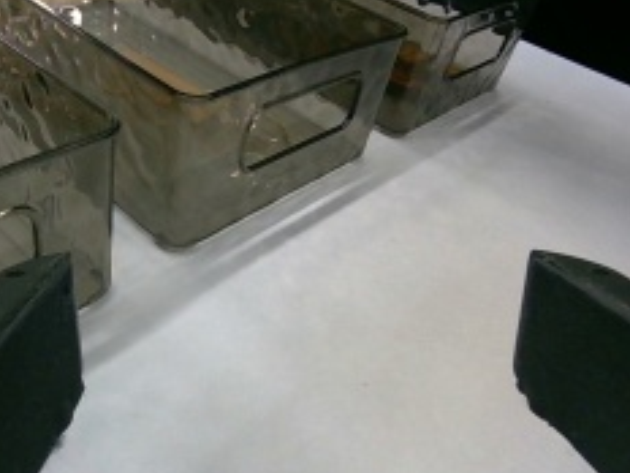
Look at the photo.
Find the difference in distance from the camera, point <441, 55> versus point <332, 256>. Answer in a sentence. The front-to-back separation from point <332, 256> back to point <441, 55> is 3.0 in.
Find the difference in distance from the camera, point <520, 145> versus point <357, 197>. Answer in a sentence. The front-to-back separation from point <357, 197> back to point <520, 145> is 3.5 in.
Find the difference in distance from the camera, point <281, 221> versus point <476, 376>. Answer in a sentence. The front-to-back separation from point <476, 376> back to point <281, 221> is 1.8 in.
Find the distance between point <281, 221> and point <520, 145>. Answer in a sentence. The direct distance between point <281, 221> and point <520, 145> works out to 8.0 in.
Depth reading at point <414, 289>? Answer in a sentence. Seen from the camera, point <414, 289> lies at a depth of 10.8 in.
